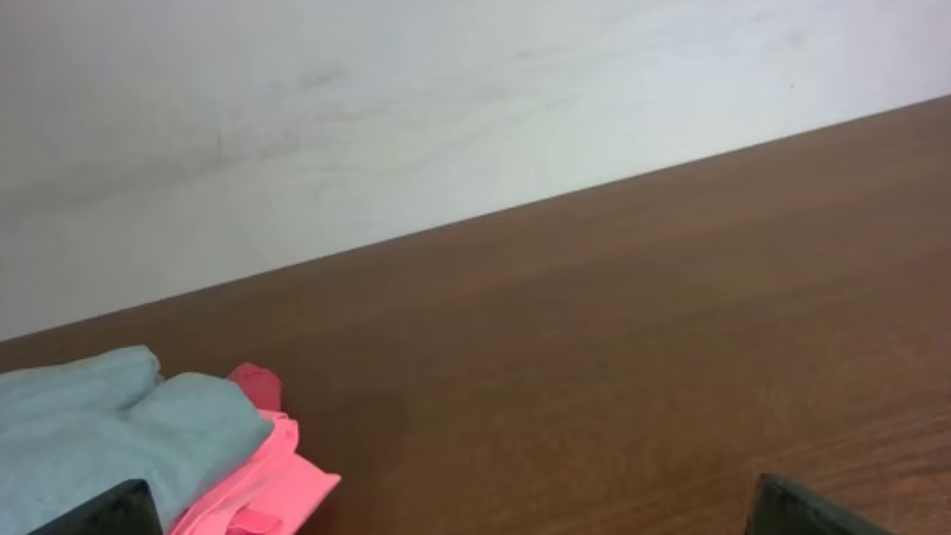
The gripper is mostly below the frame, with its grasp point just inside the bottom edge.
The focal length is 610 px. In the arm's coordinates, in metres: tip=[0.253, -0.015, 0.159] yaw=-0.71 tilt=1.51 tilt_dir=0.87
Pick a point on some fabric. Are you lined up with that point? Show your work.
Fabric: pixel (51, 433)
Spot straight below the gripper: below the picture
Gap right in the picture ≈ -0.183 m
Gap up in the picture ≈ 0.121 m
Picture right, in the arm's axes = (cos(yaw), sin(yaw)) = (cos(-0.71), sin(-0.71)) = (0.758, -0.652)
Picture up, in the arm's axes = (-sin(yaw), cos(yaw)) = (0.652, 0.758)
Move = gap right × picture right + gap up × picture up = -0.183 × (0.758, -0.652) + 0.121 × (0.652, 0.758) = (-0.060, 0.211) m
Goal = tip + move = (0.253, -0.015) + (-0.060, 0.211) = (0.193, 0.196) m
Length of the move = √((-0.060)² + 0.211²) = 0.219 m
Lined up (within 0.02 m)? 0.219 ≥ 0.02, so no
